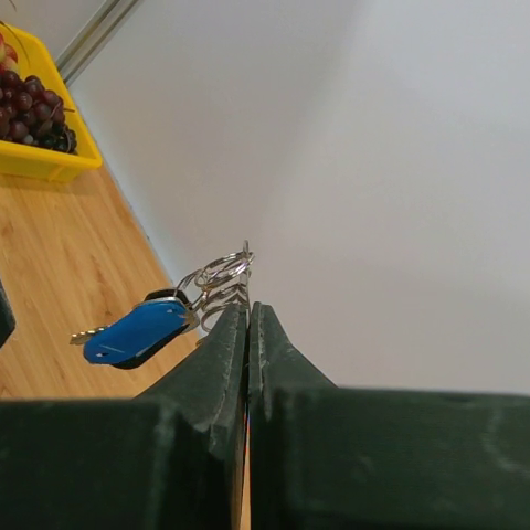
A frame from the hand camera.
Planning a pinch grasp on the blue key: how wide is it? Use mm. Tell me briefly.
Around 16 mm across.

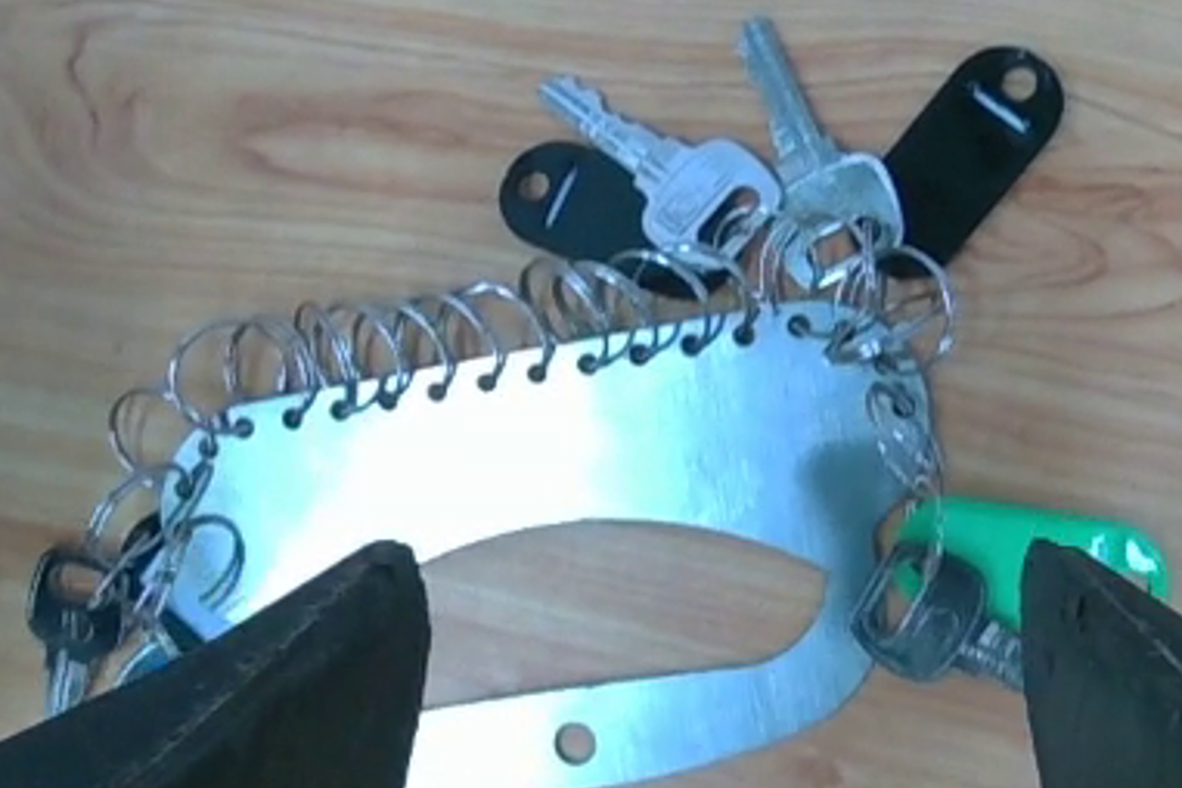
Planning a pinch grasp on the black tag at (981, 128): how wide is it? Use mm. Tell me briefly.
Around 21 mm across.

